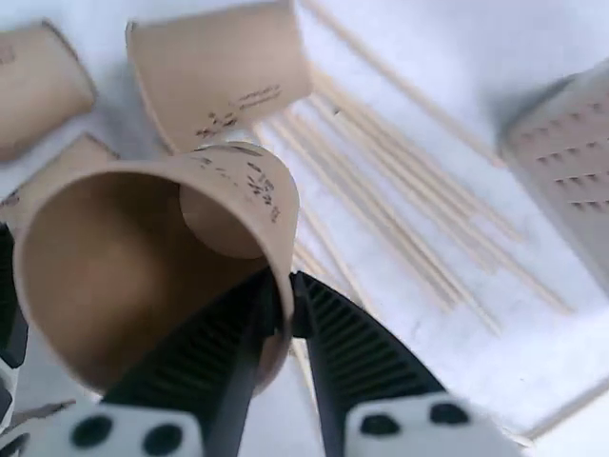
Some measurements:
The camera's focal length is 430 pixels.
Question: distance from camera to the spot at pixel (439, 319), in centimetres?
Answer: 27.6 cm

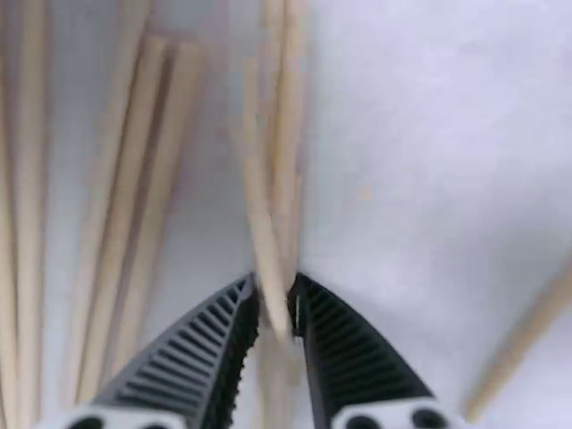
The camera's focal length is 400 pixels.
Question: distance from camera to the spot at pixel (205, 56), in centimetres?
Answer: 10.1 cm

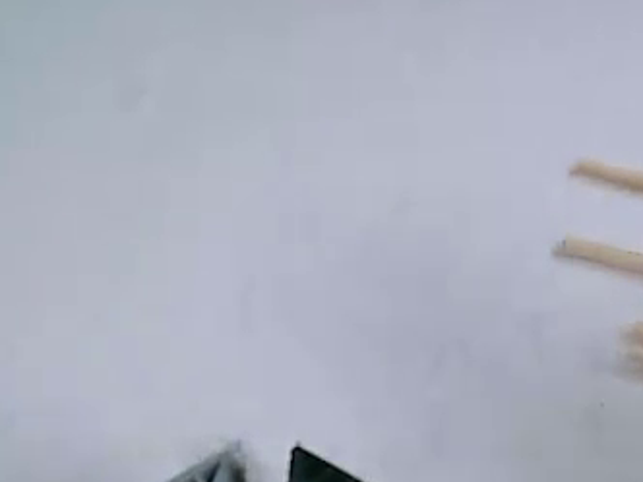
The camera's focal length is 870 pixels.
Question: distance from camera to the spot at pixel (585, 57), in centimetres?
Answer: 35.0 cm

